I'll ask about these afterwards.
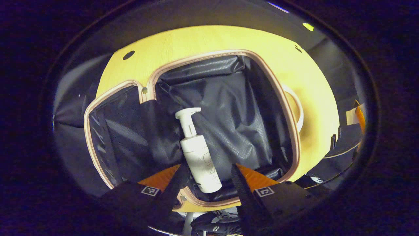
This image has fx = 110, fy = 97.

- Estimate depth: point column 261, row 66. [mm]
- Roughly 163 mm from the viewpoint.
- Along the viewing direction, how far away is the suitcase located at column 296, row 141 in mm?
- That's 141 mm.
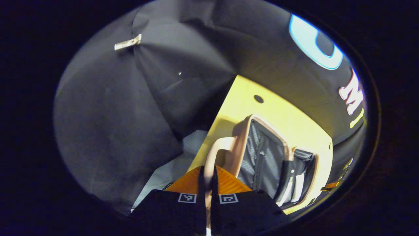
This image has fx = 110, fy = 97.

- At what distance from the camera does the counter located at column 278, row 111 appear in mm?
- Its depth is about 451 mm.
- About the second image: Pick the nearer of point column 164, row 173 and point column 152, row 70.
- point column 152, row 70
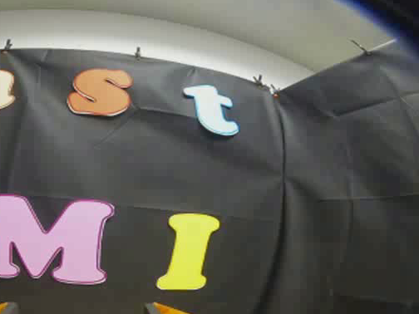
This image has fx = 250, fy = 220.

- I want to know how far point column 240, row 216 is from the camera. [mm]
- The depth is 840 mm.
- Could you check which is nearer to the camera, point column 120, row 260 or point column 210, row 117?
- Point column 120, row 260 sits closer.
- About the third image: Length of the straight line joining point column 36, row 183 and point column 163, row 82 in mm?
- The distance is about 563 mm.
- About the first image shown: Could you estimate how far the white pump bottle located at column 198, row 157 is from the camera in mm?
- It's roughly 160 mm from the lens.
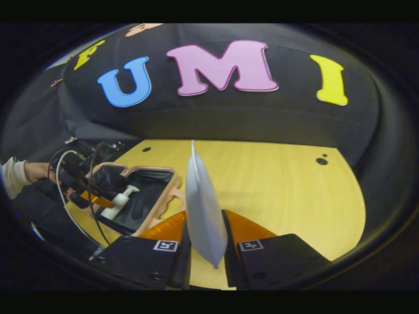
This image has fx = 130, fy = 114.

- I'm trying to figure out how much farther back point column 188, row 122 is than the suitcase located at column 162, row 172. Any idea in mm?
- Estimated 187 mm.
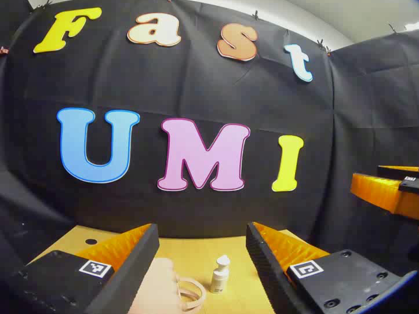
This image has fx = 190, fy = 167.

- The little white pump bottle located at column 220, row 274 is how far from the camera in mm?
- The camera is 427 mm from the little white pump bottle located at column 220, row 274.
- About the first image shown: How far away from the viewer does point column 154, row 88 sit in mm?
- Roughly 164 mm from the viewpoint.
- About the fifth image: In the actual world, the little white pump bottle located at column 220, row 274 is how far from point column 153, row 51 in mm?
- Around 914 mm.
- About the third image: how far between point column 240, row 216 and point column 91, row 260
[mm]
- Around 516 mm.
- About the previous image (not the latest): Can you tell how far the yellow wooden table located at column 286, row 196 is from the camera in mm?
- Looks like 353 mm.
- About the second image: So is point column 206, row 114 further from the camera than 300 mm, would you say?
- Yes
